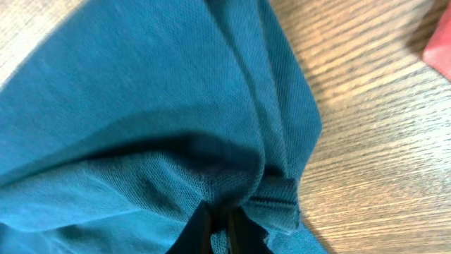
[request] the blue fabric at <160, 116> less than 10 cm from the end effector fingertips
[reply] yes
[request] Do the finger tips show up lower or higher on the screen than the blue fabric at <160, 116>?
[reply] lower
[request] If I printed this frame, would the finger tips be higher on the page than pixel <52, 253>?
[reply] yes
